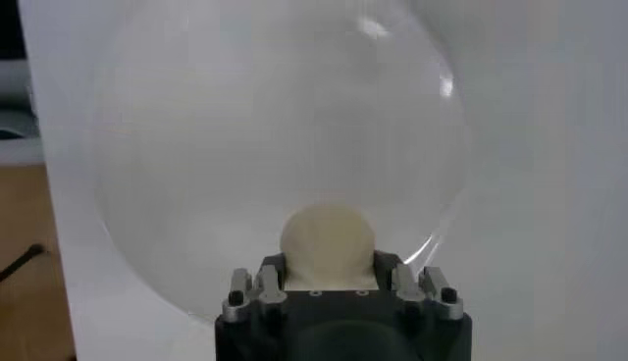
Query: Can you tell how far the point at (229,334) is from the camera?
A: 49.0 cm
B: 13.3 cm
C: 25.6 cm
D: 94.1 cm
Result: B
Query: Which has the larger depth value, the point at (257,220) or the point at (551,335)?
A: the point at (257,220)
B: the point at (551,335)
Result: B
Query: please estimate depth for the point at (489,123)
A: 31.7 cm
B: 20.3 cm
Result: A
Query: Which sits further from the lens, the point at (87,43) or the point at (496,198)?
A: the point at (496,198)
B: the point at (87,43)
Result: A
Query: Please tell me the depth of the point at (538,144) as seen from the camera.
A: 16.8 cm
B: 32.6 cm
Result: B
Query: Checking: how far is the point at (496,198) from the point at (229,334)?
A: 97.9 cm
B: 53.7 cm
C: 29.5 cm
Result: C
